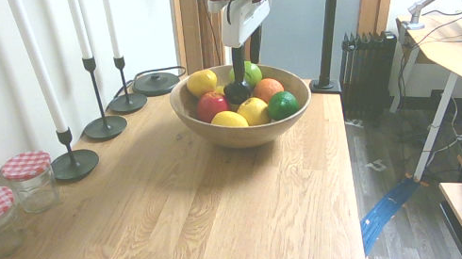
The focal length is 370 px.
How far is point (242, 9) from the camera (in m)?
0.668
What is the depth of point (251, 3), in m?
0.701
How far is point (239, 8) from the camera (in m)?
0.660
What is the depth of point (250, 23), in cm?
72.1
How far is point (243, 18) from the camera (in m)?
0.682
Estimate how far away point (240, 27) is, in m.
0.678
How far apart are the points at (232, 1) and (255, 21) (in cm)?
10.0
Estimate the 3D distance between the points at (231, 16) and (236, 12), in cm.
1.1
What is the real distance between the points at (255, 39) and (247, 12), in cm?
12.8
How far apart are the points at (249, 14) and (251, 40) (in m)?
0.121
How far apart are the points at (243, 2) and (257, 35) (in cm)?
15.2
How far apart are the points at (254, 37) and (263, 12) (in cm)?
6.0
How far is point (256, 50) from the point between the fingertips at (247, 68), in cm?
4.9
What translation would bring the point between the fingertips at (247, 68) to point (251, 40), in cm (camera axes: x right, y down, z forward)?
0.9, -6.2, 0.5
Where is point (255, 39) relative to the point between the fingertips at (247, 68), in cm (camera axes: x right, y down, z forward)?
1.9, -6.4, -0.3
